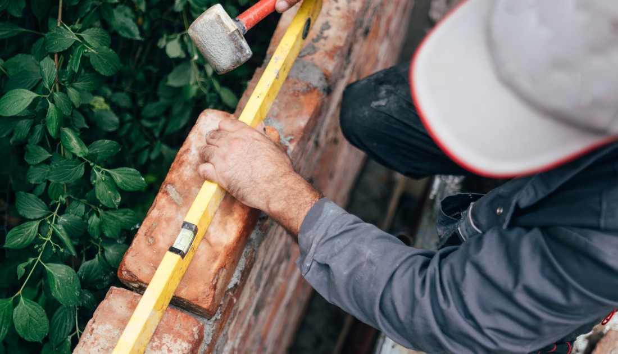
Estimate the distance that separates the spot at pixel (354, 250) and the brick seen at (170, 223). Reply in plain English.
The actual distance between the spot at pixel (354, 250) and the brick seen at (170, 223) is close to 0.230 m.

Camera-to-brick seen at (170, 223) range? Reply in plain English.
In this image, the depth of the brick seen at (170, 223) is roughly 0.691 m.

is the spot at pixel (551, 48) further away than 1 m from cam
nope

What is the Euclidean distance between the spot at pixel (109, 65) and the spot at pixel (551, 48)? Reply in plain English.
The distance of the spot at pixel (109, 65) from the spot at pixel (551, 48) is about 0.504 m.

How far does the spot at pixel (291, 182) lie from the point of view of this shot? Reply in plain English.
The z-distance from the camera to the spot at pixel (291, 182) is 0.677 m.

